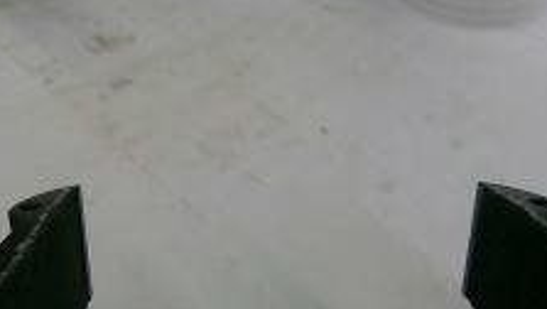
**Question:** Need the farther of the surface at [109, 38] and the white board at [217, 121] from the camera.
**Answer:** The surface at [109, 38]

**Question:** does the camera sit more than 100 millimeters from the surface at [325, 148]
**Answer:** Yes

**Question:** How much distance lies between the surface at [391, 231] and the white board at [217, 121], point to point?
**Answer:** 73 millimeters

**Question:** depth from camera for the surface at [545, 202]
**Answer:** 91 millimeters

**Question:** Estimate the real-world distance between the surface at [109, 38] and the surface at [374, 45].
**Answer:** 113 millimeters

**Question:** What's the camera's distance to the surface at [374, 45]?
**Answer:** 227 millimeters

